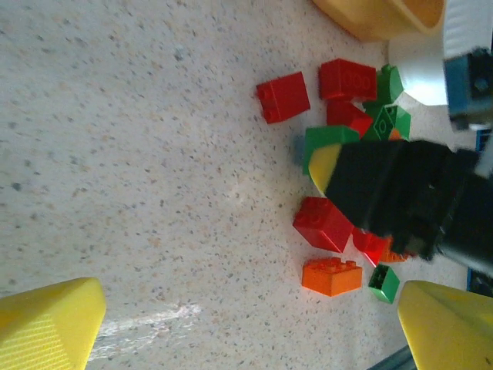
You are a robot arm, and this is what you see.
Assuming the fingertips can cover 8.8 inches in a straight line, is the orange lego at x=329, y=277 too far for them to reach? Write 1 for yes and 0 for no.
0
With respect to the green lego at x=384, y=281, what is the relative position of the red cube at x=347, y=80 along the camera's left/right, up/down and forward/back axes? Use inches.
left: 2.7, up: 8.0, back: 3.0
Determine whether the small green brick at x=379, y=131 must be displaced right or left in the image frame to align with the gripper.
left
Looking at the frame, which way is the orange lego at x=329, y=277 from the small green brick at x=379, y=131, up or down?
down
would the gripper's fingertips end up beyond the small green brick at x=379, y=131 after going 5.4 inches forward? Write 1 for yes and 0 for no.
0
